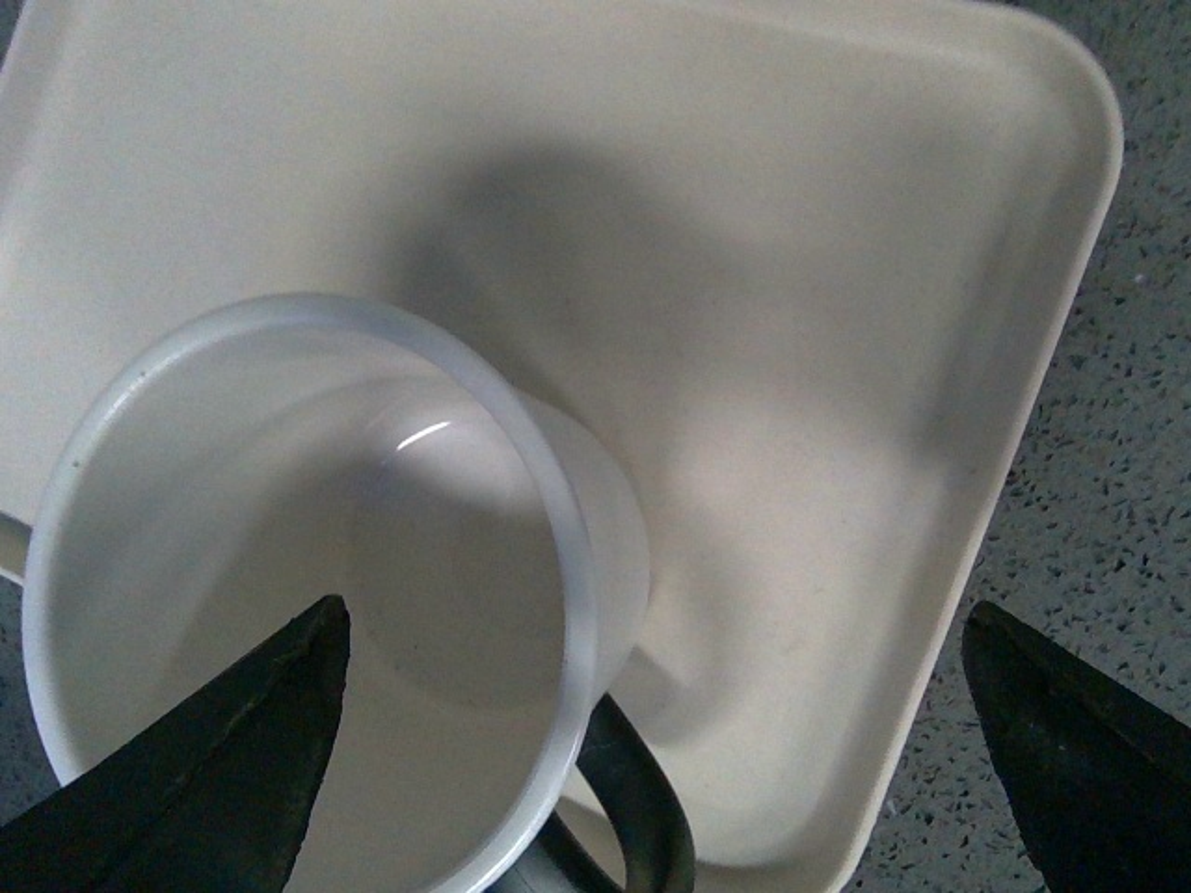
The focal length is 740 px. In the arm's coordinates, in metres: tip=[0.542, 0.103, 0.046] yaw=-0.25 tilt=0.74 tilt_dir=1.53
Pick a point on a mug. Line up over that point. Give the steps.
Mug: at (365, 482)
Where the gripper would land: (687, 612)
Offset right in the picture ≈ -0.079 m
Offset up in the picture ≈ 0.030 m
Picture right, in the arm's axes = (cos(yaw), sin(yaw)) = (cos(-0.25), sin(-0.25)) = (0.969, -0.247)
Picture up, in the arm's axes = (-sin(yaw), cos(yaw)) = (0.247, 0.969)
Move = offset right × picture right + offset up × picture up = -0.079 × (0.969, -0.247) + 0.030 × (0.247, 0.969) = (-0.069, 0.049) m
Goal = tip + move = (0.542, 0.103) + (-0.069, 0.049) = (0.473, 0.152) m
Length of the move = √((-0.069)² + 0.049²) = 0.085 m
Lined up before the move (within 0.02 m)? 0.085 ≥ 0.02, so no
